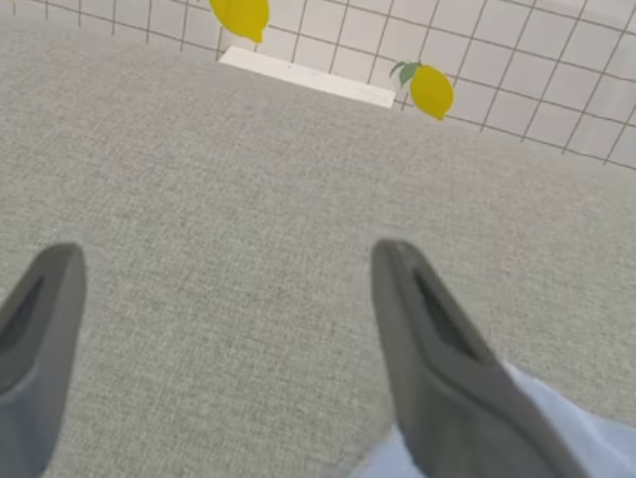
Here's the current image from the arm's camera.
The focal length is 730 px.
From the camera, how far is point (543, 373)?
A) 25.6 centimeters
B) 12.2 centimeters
A)
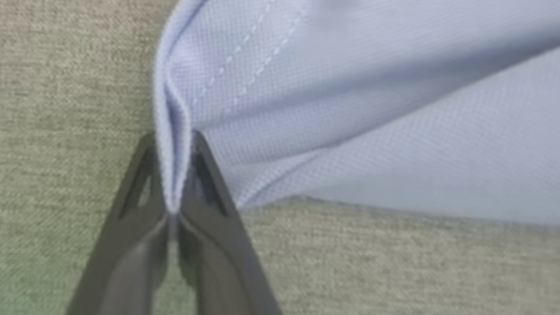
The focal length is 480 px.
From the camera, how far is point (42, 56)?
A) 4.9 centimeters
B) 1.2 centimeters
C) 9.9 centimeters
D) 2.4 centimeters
C)
